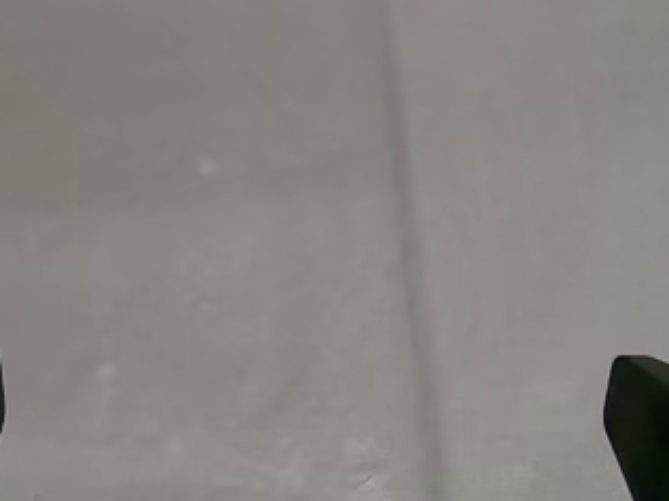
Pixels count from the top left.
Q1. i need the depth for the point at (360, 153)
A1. 303 millimetres

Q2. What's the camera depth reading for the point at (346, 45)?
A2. 310 millimetres

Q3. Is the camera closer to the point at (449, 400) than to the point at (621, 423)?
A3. Nope

